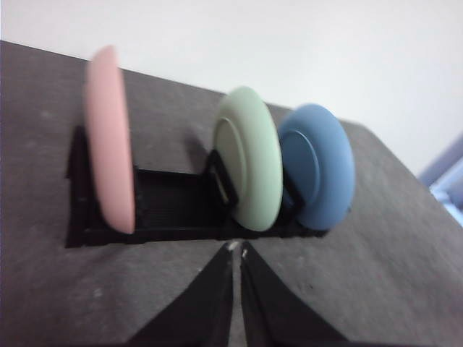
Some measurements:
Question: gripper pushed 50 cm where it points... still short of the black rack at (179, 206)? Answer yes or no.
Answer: no

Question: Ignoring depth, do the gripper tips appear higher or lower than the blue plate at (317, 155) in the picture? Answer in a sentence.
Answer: The gripper tips are lower in the picture.

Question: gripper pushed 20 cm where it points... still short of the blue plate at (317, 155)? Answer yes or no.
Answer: yes

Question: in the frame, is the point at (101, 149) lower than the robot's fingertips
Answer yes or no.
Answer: No.

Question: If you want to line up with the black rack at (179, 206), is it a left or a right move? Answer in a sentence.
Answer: To center on the black rack at (179, 206), the arm must translate left.

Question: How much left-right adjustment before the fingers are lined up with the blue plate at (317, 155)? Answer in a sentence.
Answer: The lateral move that lines the hand up with the blue plate at (317, 155) is 0.108 m right.

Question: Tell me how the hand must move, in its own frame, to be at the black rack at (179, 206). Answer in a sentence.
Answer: The hand-frame displacement from the fingertips to the black rack at (179, 206) is 0.084 m left, 0.137 m down and 0.319 m forward.

